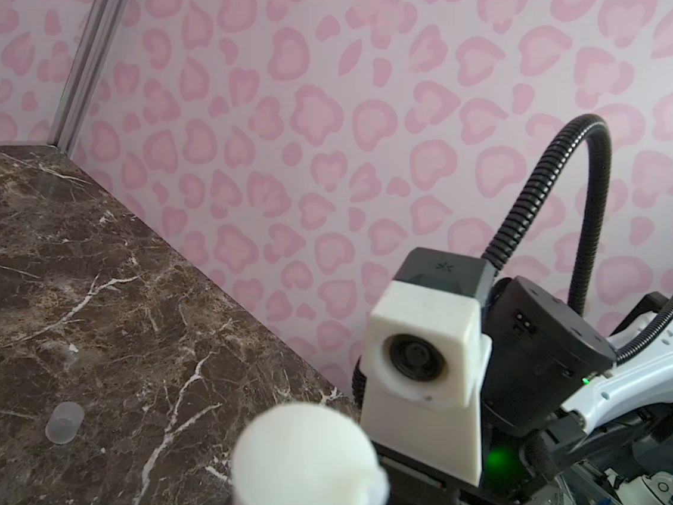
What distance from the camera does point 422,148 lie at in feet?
2.150

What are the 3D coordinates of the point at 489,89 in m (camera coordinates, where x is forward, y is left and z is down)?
(0.626, -0.217, -0.218)

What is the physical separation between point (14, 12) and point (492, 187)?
2.390 feet

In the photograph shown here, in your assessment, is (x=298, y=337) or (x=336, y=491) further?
(x=298, y=337)

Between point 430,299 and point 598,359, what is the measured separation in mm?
112

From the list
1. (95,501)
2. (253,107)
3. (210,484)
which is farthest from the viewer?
(253,107)

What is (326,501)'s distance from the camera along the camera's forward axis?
0.188 feet

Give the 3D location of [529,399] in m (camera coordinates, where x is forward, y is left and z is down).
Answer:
(0.204, -0.094, 0.069)

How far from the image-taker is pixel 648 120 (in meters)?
0.603

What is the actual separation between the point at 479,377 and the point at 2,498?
0.358 m

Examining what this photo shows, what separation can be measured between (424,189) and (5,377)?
0.588 meters

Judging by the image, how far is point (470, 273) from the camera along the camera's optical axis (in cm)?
13.6

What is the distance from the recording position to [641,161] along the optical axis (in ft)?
2.011

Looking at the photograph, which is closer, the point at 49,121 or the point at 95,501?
the point at 95,501

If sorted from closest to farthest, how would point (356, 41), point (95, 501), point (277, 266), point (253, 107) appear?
point (95, 501)
point (356, 41)
point (253, 107)
point (277, 266)

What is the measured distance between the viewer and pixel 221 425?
460mm

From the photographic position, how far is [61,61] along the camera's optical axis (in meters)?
0.651

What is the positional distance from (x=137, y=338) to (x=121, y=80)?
1.537 ft

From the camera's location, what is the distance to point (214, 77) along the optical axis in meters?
0.681

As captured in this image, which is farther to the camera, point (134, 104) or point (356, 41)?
point (134, 104)

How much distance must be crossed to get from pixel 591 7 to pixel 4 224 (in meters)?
0.808

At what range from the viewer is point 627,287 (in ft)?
2.127

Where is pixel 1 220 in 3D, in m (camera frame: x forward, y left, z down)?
(0.476, 0.428, -0.038)
